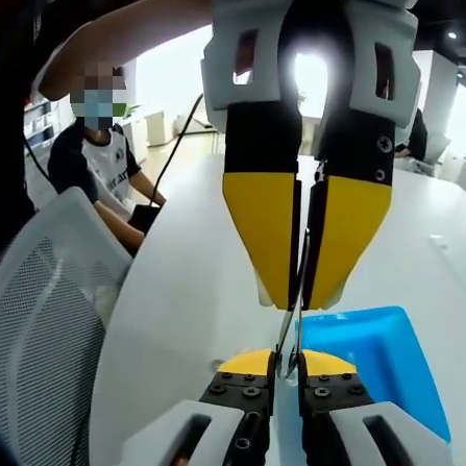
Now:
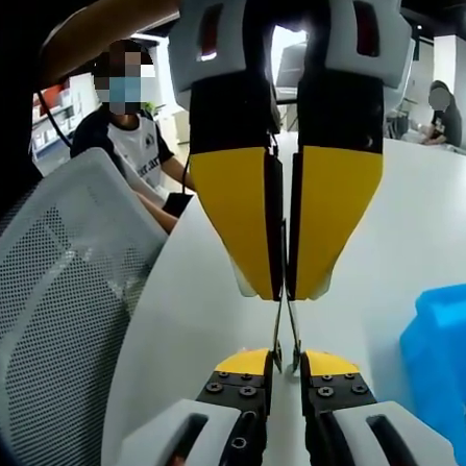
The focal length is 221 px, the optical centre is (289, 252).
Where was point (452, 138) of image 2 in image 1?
[417, 151]
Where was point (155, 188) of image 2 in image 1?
[123, 201]
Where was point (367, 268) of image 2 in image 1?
hidden
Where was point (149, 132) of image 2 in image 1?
[119, 147]
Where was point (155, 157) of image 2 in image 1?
[124, 171]
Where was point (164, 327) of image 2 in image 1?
[132, 333]
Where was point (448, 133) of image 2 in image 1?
[413, 147]
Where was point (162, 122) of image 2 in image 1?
[134, 125]
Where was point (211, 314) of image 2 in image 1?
[164, 323]
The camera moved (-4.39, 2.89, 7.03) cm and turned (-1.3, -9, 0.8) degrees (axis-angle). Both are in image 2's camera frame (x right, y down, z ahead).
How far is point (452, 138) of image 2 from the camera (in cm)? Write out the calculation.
Match in image 1: (417, 151)
Lens distortion: too large to triangulate
Estimated depth ≈ 145.6 cm
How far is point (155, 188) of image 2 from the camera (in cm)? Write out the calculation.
Match in image 1: (123, 201)
Lens distortion: too large to triangulate
Estimated depth ≈ 69.7 cm
